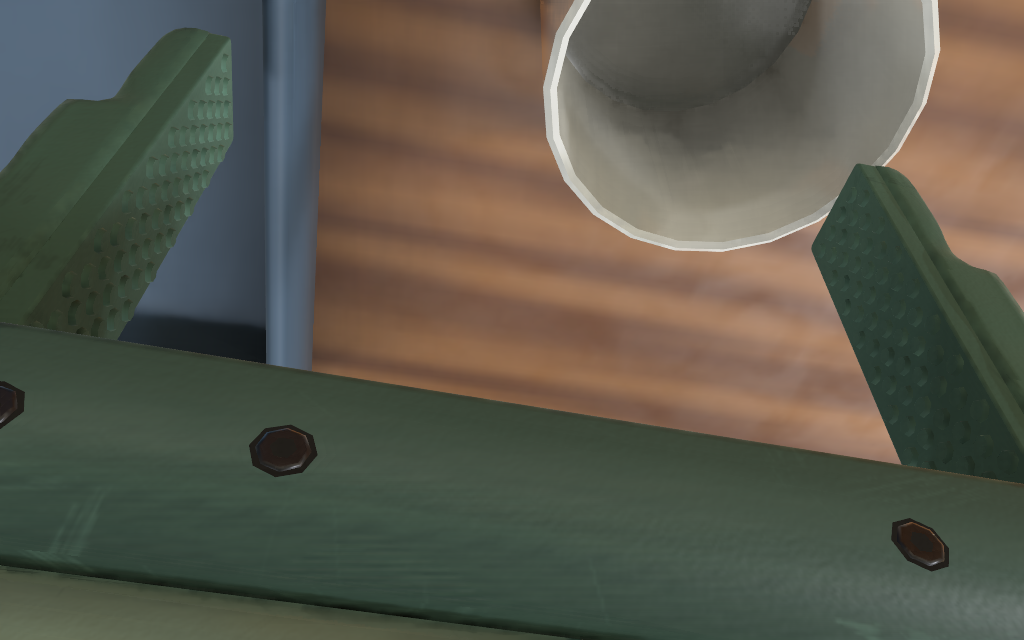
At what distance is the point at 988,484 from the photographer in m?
0.073

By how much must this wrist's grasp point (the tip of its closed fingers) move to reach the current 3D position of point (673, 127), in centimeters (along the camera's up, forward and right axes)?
(1.8, 5.9, 3.5)

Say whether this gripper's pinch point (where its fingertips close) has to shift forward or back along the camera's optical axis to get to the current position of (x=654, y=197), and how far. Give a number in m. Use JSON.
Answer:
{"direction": "forward", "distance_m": 0.034}

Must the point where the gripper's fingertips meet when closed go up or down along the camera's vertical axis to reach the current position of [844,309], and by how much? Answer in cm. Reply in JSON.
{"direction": "down", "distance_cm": 2.9}

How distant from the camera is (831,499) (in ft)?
0.221

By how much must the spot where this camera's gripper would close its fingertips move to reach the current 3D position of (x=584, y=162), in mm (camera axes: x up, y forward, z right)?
(2, 23, 9)

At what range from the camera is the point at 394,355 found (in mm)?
276

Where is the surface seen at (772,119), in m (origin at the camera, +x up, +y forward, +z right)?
(0.048, 0.196, 0.062)

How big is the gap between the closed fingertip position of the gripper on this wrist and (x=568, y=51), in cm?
6.6

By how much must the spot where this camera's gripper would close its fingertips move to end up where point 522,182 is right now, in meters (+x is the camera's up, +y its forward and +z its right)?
(0.008, 0.083, -0.003)

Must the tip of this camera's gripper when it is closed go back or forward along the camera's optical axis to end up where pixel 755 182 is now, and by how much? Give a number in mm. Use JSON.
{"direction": "forward", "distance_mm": 36}

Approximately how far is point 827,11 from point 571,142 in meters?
0.071

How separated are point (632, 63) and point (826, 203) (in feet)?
0.216

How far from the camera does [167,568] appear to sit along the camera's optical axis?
2.04 inches

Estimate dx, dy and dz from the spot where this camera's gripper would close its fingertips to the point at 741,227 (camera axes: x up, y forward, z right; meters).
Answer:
(-0.011, 0.026, 0.043)

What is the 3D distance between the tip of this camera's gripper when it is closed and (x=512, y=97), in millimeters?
72

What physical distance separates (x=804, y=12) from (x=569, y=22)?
86mm

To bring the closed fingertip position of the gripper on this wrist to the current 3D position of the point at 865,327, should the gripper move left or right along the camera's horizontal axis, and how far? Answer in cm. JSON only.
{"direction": "right", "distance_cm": 5.3}

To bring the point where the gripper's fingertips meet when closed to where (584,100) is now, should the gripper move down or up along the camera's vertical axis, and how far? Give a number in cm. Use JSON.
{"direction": "up", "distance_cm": 2.2}

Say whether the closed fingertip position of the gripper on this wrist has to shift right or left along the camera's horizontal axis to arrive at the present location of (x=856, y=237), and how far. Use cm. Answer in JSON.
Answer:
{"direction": "right", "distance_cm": 5.4}
